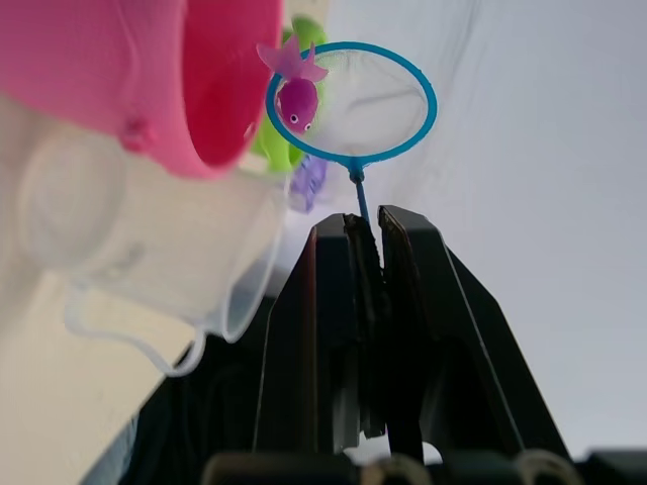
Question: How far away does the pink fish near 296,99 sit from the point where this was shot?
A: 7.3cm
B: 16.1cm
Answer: B

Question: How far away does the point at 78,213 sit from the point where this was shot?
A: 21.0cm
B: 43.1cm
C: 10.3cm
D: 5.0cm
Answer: A

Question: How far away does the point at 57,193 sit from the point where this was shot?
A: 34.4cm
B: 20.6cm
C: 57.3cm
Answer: B

